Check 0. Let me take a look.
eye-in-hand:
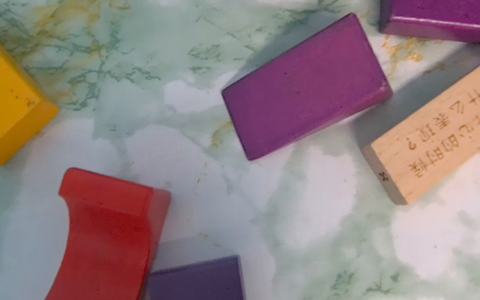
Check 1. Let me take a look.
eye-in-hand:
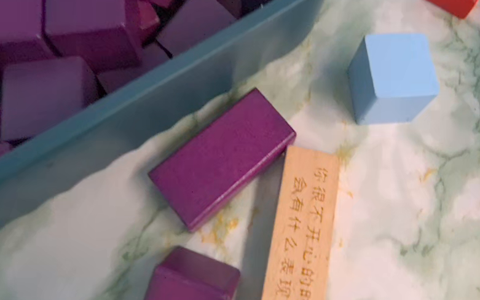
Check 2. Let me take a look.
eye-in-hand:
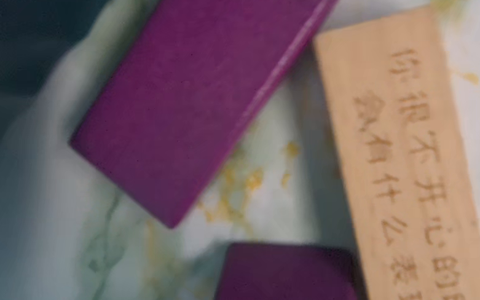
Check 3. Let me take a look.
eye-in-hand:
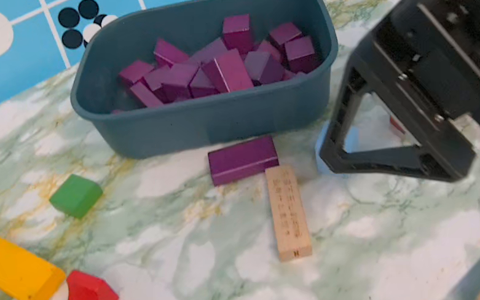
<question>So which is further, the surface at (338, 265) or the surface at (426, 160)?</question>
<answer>Farther: the surface at (338, 265)</answer>
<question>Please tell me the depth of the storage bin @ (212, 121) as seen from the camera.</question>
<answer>Roughly 36.5 centimetres.</answer>
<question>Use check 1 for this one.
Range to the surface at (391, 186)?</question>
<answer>Looks like 19.2 centimetres.</answer>
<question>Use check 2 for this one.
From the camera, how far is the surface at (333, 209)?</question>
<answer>Approximately 9.6 centimetres.</answer>
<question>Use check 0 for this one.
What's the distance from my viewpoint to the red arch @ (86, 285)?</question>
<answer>Depth: 14.0 centimetres.</answer>
